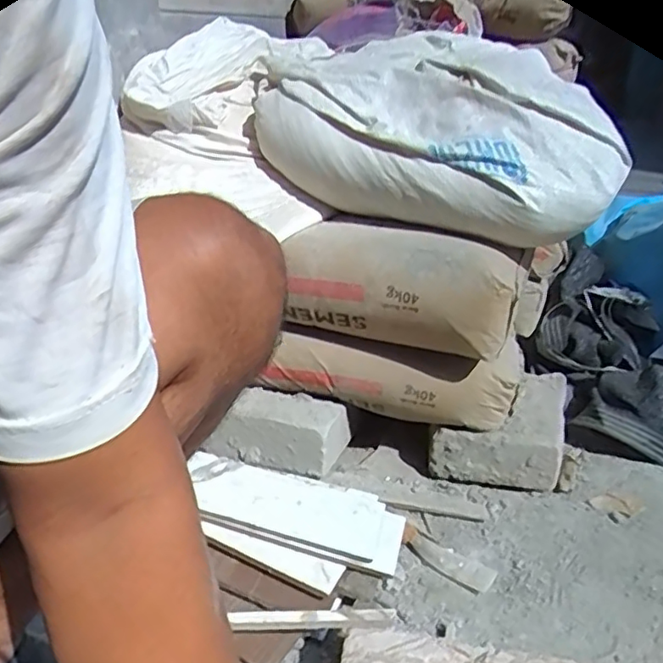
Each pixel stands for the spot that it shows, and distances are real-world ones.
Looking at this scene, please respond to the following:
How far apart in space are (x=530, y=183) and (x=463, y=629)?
19.09 inches

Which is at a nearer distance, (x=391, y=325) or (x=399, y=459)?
(x=391, y=325)

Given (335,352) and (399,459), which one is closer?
(335,352)

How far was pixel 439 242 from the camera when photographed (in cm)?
71.9

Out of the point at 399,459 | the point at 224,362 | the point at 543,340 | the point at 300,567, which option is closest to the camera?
the point at 224,362

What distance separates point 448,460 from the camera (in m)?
0.803

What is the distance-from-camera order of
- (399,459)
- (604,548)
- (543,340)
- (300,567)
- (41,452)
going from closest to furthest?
1. (41,452)
2. (300,567)
3. (604,548)
4. (399,459)
5. (543,340)

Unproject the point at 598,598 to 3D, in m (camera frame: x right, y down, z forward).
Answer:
(0.286, 0.285, 0.655)

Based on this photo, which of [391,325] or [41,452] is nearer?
[41,452]

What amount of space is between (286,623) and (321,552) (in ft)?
0.311

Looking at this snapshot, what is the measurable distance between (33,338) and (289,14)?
1.455 m

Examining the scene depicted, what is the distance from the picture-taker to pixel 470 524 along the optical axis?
75.8 cm

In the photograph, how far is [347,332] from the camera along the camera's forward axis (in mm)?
773

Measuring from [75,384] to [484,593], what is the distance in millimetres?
564

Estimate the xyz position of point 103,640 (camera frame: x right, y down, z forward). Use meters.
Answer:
(-0.107, 0.145, 0.288)

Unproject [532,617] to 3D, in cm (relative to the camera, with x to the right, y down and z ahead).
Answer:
(21.1, 30.1, 64.5)

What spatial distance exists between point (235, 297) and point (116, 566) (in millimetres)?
164

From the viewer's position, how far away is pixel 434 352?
74.9 cm

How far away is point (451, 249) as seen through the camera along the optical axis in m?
0.717

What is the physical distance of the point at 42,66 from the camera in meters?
0.216

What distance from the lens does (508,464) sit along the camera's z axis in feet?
2.605

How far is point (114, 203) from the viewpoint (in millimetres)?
266

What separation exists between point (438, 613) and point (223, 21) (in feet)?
3.194
